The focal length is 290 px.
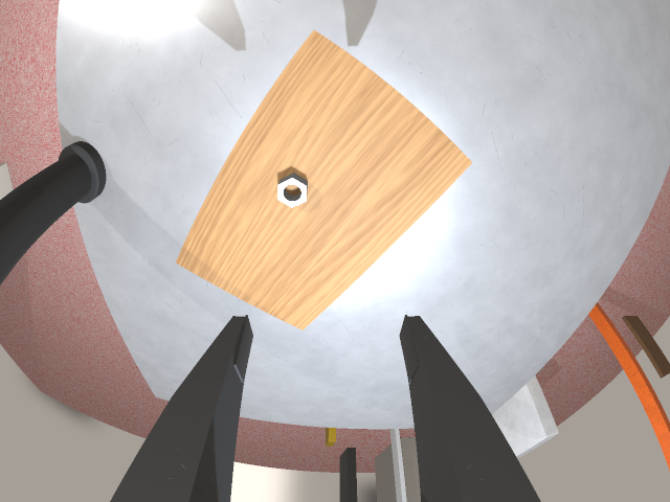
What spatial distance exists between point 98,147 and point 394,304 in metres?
0.49

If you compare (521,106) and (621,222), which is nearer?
(521,106)

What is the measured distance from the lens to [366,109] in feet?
0.93

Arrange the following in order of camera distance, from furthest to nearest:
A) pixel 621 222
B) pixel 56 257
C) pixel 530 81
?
pixel 56 257
pixel 621 222
pixel 530 81

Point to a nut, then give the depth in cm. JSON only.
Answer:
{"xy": [291, 198], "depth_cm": 33.3}

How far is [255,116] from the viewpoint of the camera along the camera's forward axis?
28.5 cm

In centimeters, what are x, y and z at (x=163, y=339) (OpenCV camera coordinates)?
(-34.3, 17.9, 50.3)

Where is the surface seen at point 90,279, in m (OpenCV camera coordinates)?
(-1.484, 0.177, 1.346)

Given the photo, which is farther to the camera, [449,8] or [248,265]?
[248,265]

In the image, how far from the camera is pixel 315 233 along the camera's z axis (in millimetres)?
371

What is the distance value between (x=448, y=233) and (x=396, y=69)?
21.8 centimetres

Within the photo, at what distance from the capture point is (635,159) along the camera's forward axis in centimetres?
29.1

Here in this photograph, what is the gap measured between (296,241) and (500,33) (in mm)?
360

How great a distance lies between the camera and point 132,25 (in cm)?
20.6

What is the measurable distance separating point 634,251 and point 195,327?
98.15 inches

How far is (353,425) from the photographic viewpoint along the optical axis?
0.72 metres

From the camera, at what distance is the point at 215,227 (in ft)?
1.19

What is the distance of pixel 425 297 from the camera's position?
438 mm
